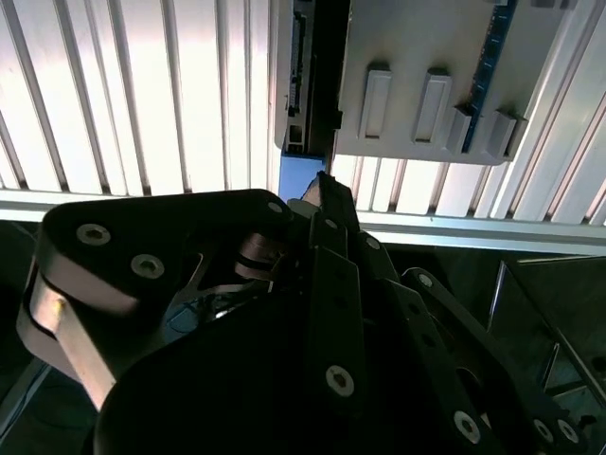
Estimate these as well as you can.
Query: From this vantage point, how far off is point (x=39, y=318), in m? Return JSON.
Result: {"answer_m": 0.080}
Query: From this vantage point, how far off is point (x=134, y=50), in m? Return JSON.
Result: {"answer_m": 0.292}
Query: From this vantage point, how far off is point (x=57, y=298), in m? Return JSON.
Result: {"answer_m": 0.074}
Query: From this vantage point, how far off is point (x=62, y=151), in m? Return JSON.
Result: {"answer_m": 0.337}
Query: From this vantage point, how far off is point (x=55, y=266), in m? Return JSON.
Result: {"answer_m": 0.071}
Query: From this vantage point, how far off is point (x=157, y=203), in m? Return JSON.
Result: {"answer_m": 0.092}
